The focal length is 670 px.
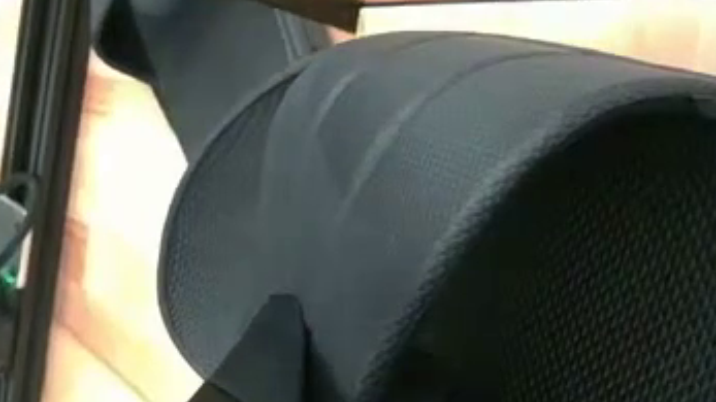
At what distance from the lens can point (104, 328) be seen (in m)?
0.376

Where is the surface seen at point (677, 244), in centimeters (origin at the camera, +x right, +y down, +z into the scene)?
(5.0, 0.7, 11.5)

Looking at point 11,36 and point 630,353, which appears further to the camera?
point 11,36

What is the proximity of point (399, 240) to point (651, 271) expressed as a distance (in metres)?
0.054

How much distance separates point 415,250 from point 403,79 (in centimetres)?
3.7

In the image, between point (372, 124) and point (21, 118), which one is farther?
point (21, 118)

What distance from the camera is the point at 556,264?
0.384ft

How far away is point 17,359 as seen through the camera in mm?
413

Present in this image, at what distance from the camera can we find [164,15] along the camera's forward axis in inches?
11.36

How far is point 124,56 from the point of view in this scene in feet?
0.968

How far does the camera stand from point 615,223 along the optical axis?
4.56 inches

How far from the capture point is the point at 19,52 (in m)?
0.432

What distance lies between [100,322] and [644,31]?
0.319 meters

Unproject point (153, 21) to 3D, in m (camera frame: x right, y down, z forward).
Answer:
(-0.092, -0.081, 0.293)

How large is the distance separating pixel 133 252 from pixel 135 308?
0.101ft

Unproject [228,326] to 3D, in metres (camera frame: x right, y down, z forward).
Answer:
(-0.026, 0.025, 0.131)

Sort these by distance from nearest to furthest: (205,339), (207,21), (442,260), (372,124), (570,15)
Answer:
(442,260), (372,124), (205,339), (570,15), (207,21)

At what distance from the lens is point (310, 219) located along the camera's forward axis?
107 millimetres

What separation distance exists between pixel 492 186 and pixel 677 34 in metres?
0.134

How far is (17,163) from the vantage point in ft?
1.404

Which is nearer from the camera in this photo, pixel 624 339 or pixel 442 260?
pixel 442 260

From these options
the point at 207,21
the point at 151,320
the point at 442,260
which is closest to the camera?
the point at 442,260

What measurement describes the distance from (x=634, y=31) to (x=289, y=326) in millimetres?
147
